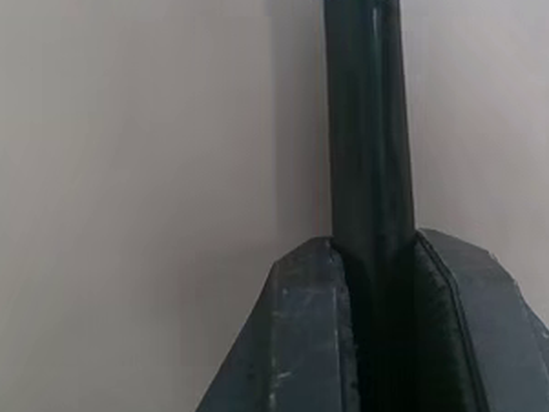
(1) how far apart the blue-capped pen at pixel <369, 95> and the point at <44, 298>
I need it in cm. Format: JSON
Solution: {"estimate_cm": 5.2}
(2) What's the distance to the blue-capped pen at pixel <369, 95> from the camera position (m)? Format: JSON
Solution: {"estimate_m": 0.097}
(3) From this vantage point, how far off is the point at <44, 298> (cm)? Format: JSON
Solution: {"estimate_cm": 10.0}
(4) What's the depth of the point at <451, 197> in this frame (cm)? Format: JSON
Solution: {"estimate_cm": 10.5}
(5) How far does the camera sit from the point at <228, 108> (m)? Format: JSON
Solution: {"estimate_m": 0.110}
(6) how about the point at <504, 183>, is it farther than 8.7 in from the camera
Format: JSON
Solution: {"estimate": false}
